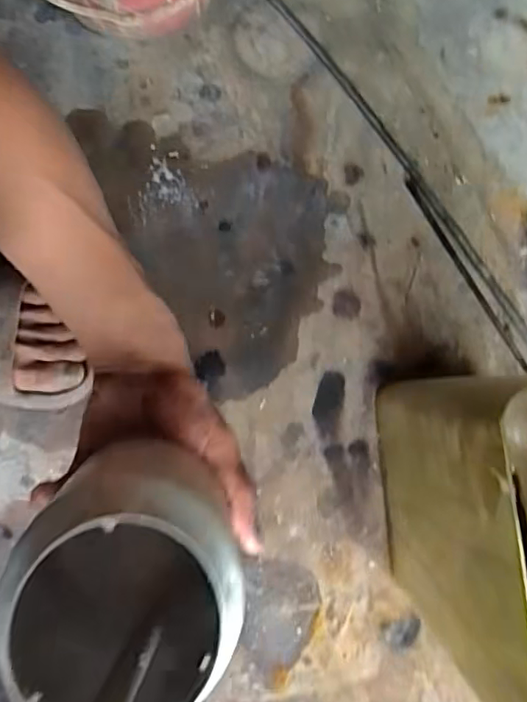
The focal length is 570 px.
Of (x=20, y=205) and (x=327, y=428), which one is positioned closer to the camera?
(x=20, y=205)

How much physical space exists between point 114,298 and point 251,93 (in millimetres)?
287

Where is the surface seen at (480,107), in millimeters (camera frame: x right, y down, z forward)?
(218, -245, 528)

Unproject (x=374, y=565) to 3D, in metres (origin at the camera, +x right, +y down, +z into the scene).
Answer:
(0.092, 0.170, 0.505)

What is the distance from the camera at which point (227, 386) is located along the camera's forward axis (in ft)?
1.681

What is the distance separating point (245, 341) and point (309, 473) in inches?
4.91

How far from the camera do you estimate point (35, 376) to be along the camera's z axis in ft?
1.589

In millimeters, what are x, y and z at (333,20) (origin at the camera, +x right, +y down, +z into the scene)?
(73, -343, 533)

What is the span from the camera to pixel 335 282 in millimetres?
515

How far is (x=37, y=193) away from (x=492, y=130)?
42.8cm

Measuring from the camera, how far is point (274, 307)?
1.692 feet

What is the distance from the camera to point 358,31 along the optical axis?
0.527 m

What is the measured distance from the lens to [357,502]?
0.509 metres

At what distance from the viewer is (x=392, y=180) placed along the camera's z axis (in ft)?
1.709

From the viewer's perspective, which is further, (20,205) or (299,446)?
(299,446)

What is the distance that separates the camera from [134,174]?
52.2cm

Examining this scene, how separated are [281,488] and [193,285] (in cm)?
19.2

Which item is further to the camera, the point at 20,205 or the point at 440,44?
the point at 440,44

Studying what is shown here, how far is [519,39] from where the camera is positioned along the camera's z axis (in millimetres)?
530

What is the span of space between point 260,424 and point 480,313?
0.728ft

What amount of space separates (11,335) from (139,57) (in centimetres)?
30.0
